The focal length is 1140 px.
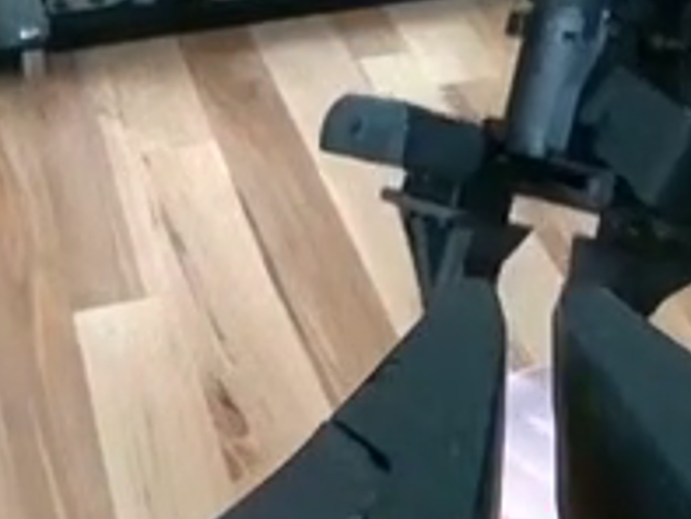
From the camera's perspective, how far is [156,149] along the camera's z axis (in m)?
0.608

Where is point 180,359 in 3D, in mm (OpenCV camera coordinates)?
(-70, 42, 505)

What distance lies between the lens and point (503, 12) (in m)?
0.724

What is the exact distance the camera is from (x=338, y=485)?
6.9cm

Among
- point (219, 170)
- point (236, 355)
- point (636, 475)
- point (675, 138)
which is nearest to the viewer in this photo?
point (636, 475)

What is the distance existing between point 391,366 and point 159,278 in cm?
46.1

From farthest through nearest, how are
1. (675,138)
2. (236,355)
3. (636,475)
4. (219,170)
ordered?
(219,170) → (236,355) → (675,138) → (636,475)

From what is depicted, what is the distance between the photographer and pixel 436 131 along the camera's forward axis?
378 mm

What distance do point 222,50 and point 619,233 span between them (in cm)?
35.2

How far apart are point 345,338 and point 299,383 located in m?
0.032

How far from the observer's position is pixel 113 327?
51.8 cm

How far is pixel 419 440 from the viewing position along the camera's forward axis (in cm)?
7.5

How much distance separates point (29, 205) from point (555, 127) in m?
0.304

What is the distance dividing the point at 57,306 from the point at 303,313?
109 millimetres

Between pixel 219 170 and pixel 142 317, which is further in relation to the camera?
pixel 219 170

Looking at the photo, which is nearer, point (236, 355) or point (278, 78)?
point (236, 355)

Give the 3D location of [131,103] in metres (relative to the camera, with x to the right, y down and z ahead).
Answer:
(-0.117, -0.087, 0.635)

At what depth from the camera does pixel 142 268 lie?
0.545 m

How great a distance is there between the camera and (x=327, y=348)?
51.3 centimetres

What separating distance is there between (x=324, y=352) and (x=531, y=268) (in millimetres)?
115

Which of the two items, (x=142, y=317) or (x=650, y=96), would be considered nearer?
(x=650, y=96)

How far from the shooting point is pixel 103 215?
1.871ft

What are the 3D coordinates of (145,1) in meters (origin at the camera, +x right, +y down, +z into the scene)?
(-0.117, -0.152, 0.669)
